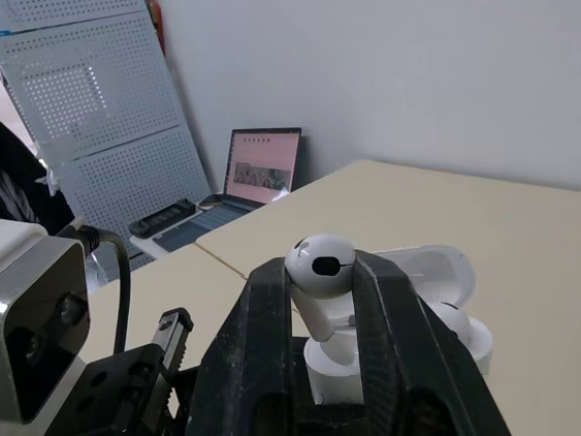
From the surface at (x=400, y=162) to the surface at (x=357, y=150) it is 106 mm.
Measured from the camera, the surface at (x=372, y=405) is 70 mm away.
Comparing the surface at (x=58, y=172) and the surface at (x=265, y=146), the more distant object is the surface at (x=58, y=172).
In the real scene, the surface at (x=224, y=259) and the surface at (x=372, y=405) are separated by 544 mm, point to point.
As for the surface at (x=224, y=259) and the surface at (x=357, y=150), the farther away is the surface at (x=357, y=150).
In this image, the depth of the surface at (x=400, y=162) is roughly 802 mm.
In this image, the depth of the surface at (x=0, y=401) is roughly 98 mm.
